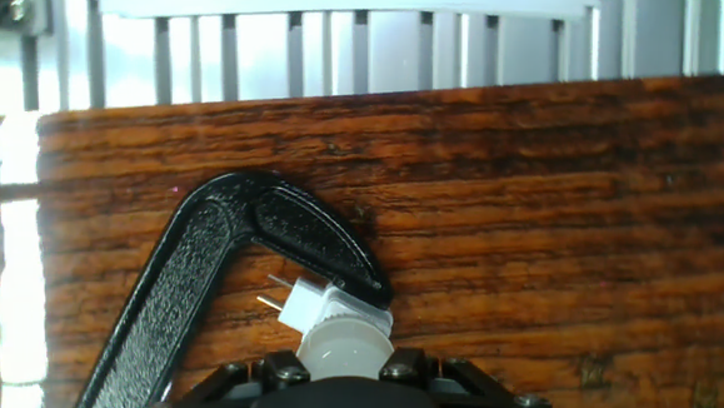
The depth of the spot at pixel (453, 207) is 34.7 cm.
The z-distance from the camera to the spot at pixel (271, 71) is 33.8 cm.
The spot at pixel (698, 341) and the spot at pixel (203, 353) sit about 30.9 cm from each other.
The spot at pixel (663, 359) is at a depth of 35.8 cm.
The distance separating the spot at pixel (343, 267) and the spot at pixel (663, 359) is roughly 21.1 cm.
